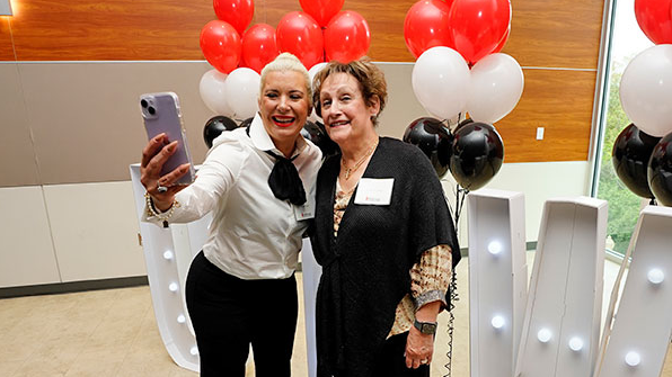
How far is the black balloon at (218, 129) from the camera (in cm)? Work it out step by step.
Opposite edges: (205, 143), (235, 121)
Actual size ~ 23.6 cm
Size in the image = sqrt((235 - 205)**2 + (143 - 121)**2) = 37 px
Focal length ~ 450 px
Depth = focal length * actual size / size in the image = 450 * 23.6 / 37 = 287.0 cm
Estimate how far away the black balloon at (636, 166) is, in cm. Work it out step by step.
Opposite edges: (637, 127), (630, 191)
Actual size ~ 24.9 cm
Size in the image = sqrt((637 - 630)**2 + (191 - 127)**2) = 64 px
Depth = focal length * actual size / size in the image = 450 * 24.9 / 64 = 175.1 cm
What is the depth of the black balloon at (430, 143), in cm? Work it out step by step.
Opposite edges: (407, 127), (449, 170)
Actual size ~ 28.0 cm
Size in the image = sqrt((449 - 407)**2 + (170 - 127)**2) = 60 px
Depth = focal length * actual size / size in the image = 450 * 28.0 / 60 = 210.0 cm
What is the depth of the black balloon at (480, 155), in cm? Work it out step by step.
Opposite edges: (470, 120), (470, 191)
Actual size ~ 31.2 cm
Size in the image = 191 - 120 = 71 px
Depth = focal length * actual size / size in the image = 450 * 31.2 / 71 = 197.7 cm
